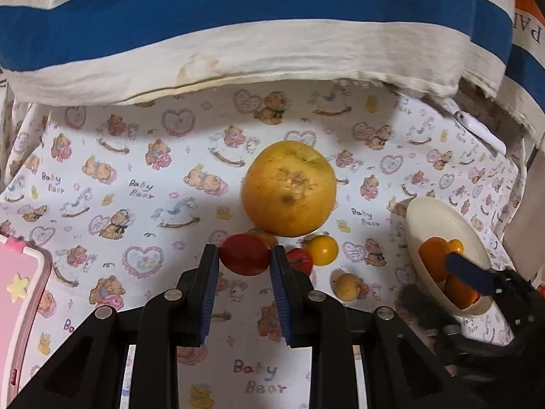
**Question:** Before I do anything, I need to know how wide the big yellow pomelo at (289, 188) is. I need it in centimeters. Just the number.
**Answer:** 8.2

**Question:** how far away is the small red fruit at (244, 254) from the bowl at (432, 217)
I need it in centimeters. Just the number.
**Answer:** 30.7

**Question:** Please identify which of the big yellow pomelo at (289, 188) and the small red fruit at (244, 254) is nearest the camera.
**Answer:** small red fruit

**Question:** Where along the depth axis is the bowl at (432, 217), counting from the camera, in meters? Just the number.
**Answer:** 0.253

